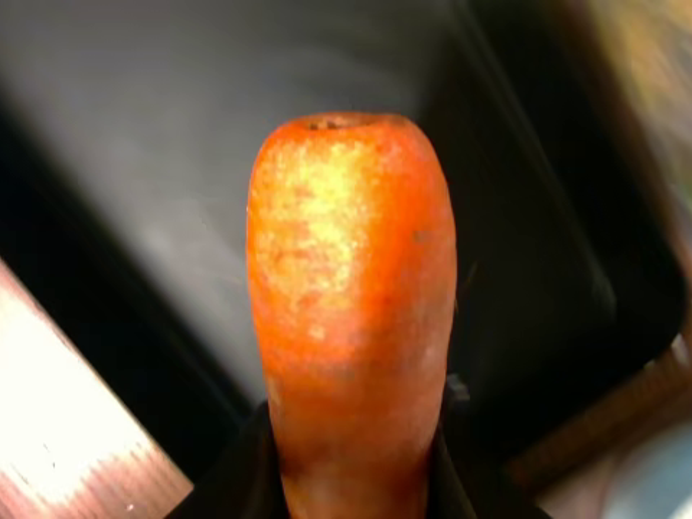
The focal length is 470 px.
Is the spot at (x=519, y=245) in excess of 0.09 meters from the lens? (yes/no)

yes

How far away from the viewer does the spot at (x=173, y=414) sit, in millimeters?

The spot at (x=173, y=414) sits about 199 millimeters away.

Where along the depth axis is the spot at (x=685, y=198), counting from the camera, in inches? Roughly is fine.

8 inches, roughly.

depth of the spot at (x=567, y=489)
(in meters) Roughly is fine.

It's 0.22 meters away.

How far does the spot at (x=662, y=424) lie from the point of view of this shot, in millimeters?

That's 214 millimeters.

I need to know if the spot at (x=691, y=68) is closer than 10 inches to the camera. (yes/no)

yes

